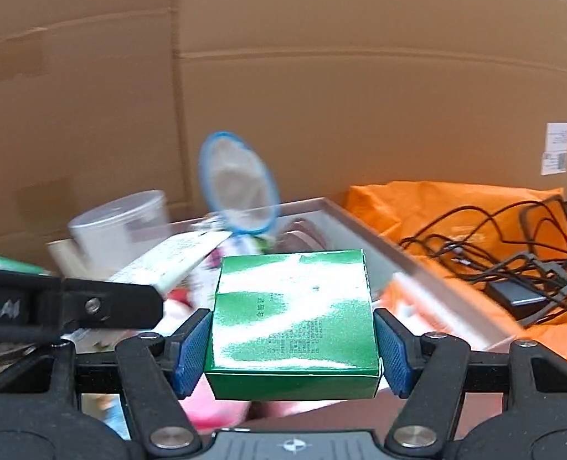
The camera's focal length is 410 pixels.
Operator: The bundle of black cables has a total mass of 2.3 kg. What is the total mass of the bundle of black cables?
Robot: The total mass of the bundle of black cables is 2.3 kg.
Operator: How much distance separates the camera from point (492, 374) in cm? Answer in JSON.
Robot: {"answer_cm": 8.4}
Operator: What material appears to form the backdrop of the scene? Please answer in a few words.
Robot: Brown cardboard
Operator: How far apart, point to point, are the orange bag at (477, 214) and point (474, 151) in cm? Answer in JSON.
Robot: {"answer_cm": 10.5}
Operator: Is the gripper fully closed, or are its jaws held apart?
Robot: The gripper's jaws are held apart, as they are gripping an object between them.
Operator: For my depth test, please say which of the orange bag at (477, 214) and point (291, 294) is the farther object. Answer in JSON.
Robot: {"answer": "orange bag at (477, 214)"}
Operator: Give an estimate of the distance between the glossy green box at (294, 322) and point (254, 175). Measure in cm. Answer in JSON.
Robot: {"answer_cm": 23.9}
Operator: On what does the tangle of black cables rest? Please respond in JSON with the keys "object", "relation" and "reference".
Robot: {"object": "black cables", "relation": "on", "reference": "orange plastic material"}
